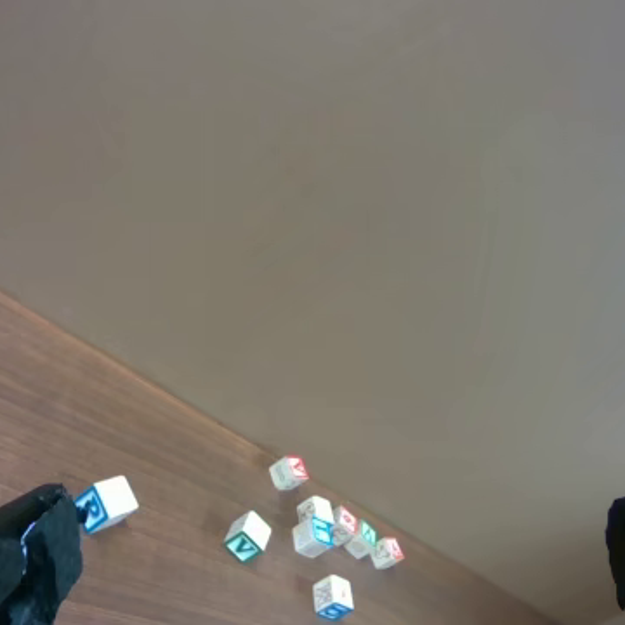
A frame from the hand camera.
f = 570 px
left or right of the gripper, the pale cube at pixel (108, 504)?
Left.
Along the tool's pointing axis, how far past the tip is the pale cube at pixel (108, 504)? A rough figure will do.
Approx. 25 cm.
